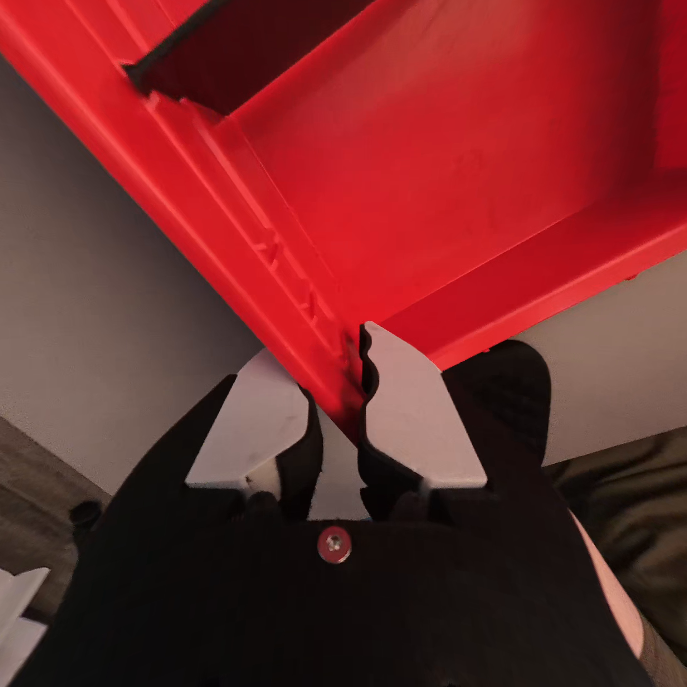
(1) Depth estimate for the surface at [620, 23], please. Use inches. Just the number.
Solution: 5.1
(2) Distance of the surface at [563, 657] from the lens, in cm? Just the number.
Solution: 3.9
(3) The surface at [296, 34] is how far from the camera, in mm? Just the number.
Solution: 95
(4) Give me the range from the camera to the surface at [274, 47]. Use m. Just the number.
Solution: 0.092
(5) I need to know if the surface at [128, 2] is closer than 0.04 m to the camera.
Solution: Nope
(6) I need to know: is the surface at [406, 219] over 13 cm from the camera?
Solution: Yep
